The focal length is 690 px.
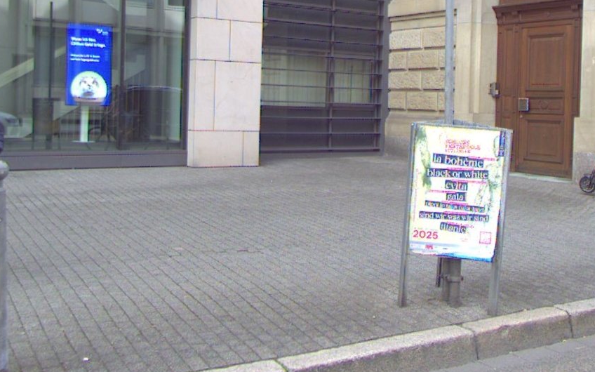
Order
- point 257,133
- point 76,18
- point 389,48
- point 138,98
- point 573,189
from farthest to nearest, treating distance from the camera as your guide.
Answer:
point 76,18, point 138,98, point 389,48, point 257,133, point 573,189

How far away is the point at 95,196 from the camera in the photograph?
26.3ft

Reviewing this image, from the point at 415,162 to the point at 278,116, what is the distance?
28.3 feet

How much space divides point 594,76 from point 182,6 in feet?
21.6

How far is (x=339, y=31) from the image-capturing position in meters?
13.7

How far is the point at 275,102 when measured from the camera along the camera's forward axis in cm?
1309

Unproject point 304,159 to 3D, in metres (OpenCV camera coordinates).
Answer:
(0.11, -0.45, 12.11)

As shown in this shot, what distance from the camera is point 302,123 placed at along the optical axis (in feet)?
44.1

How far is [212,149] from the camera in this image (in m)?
11.4

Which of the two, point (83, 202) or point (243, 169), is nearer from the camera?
point (83, 202)

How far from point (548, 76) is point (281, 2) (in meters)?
4.99

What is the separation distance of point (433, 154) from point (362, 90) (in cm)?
1016

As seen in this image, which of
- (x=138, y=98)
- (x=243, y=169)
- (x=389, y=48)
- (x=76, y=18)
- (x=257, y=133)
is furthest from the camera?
(x=76, y=18)

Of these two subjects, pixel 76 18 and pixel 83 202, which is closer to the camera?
pixel 83 202

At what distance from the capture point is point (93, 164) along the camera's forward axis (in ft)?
34.7

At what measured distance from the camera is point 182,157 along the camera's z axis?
1139 centimetres

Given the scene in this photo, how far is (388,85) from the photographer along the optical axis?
46.3 feet

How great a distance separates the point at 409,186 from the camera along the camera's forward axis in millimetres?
4810

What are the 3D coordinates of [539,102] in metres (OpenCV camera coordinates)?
(4.20, -1.40, 11.98)

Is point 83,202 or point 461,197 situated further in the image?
point 83,202

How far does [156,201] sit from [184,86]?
3919mm

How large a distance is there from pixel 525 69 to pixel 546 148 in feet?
4.53

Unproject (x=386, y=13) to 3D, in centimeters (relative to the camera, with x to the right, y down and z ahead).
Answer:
(182, -341, 1397)
